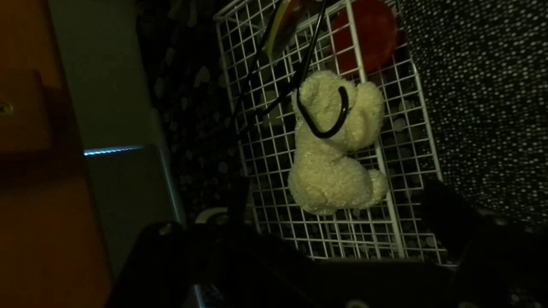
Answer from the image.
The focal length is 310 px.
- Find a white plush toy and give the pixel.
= [332, 179]
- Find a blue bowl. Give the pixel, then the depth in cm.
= No blue bowl in this image
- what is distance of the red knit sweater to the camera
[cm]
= Not in the image
